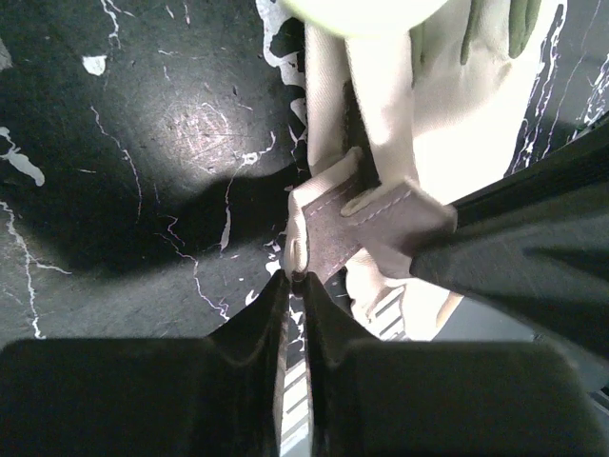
Question: does the surface at (315, 31) exceed 9 centimetres in distance from the camera
A) Yes
B) No
Answer: A

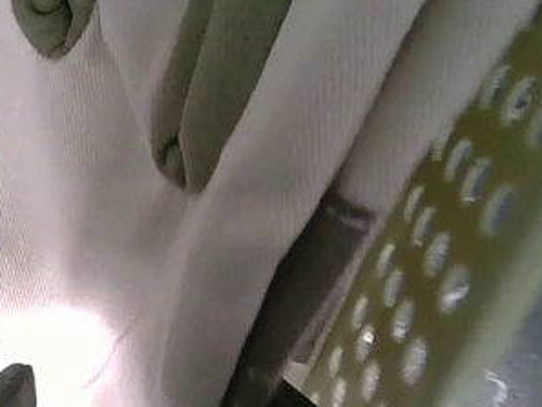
Question: does the surface at (225, 95) exceed 5 centimetres in distance from the camera
A) Yes
B) No
Answer: A

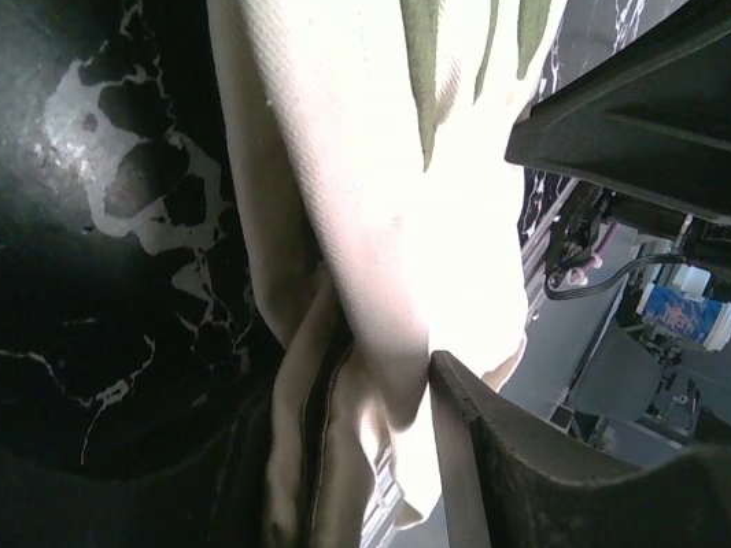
Question: does the surface at (161, 58) exceed 20 centimetres in distance from the camera
A) Yes
B) No
Answer: B

